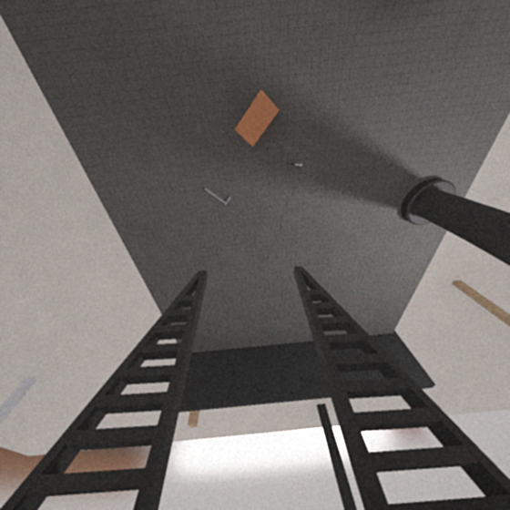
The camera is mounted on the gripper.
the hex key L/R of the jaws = left
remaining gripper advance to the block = 10 inches
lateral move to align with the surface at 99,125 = 9 inches left
